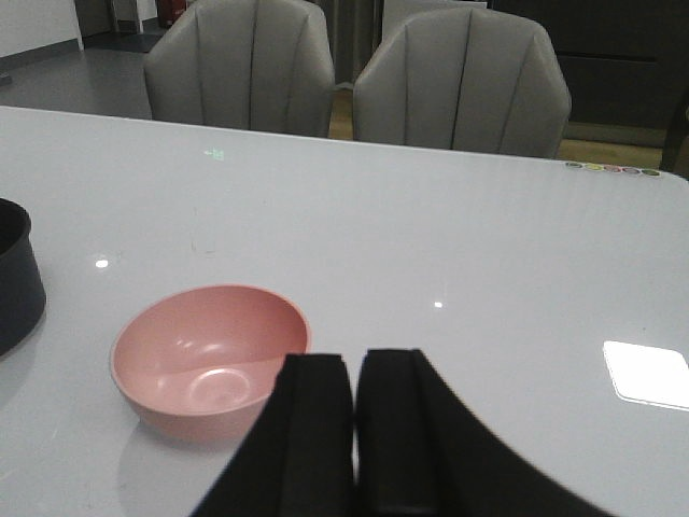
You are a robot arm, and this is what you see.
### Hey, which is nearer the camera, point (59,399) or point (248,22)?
point (59,399)

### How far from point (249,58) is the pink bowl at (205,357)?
about 111.3 cm

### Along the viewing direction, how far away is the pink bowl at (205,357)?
about 41.8 cm

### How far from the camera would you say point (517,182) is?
about 76.7 cm

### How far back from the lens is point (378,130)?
about 124.2 cm

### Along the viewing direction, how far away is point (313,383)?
about 9.5 cm

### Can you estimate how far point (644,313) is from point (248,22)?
about 117.1 cm

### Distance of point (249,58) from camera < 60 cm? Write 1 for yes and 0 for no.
0

